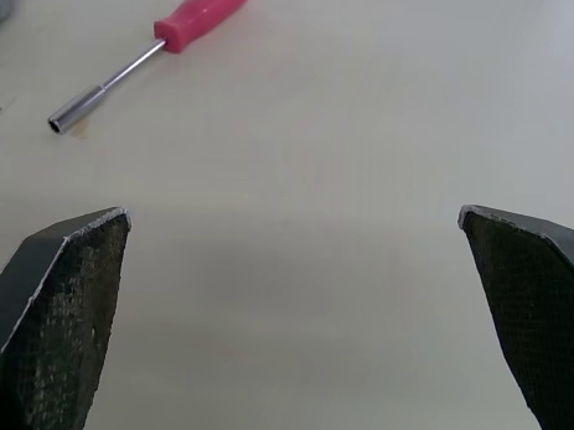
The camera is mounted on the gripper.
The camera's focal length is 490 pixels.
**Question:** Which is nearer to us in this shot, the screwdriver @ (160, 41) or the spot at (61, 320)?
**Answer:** Pretty sure it's the spot at (61, 320).

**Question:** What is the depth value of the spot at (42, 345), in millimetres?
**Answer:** 60 mm from the camera.

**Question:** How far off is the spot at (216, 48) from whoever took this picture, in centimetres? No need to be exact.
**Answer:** Roughly 28 cm from the viewpoint.

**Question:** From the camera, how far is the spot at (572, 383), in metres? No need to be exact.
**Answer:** 0.07 m from the camera.

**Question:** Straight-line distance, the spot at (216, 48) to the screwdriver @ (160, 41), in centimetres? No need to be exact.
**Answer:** It's about 3 cm.

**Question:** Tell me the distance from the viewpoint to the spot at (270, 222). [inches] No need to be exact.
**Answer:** 7 in.

